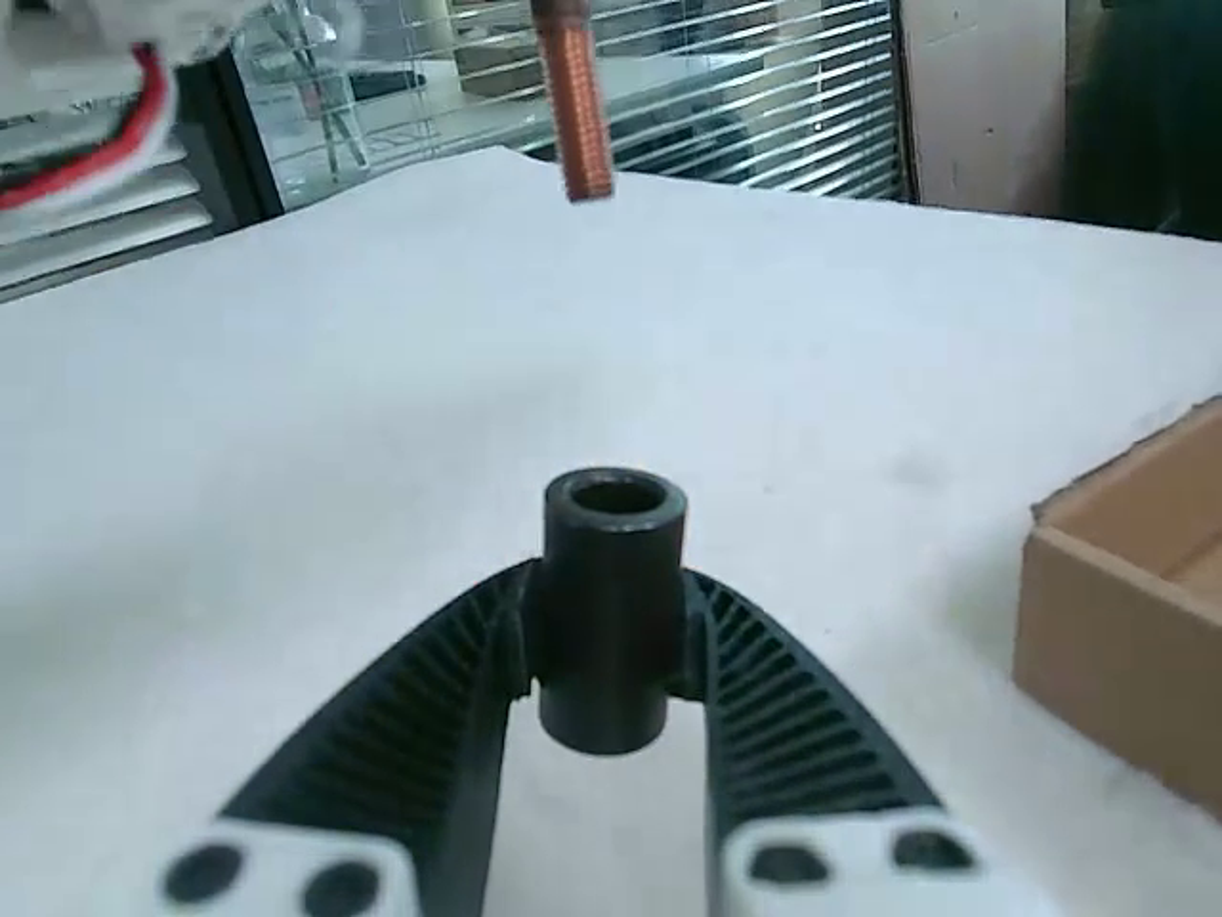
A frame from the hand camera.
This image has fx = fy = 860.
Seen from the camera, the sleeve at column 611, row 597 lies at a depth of 4.3in.
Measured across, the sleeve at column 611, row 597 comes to 0.8in.
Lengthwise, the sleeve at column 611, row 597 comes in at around 1.5in.
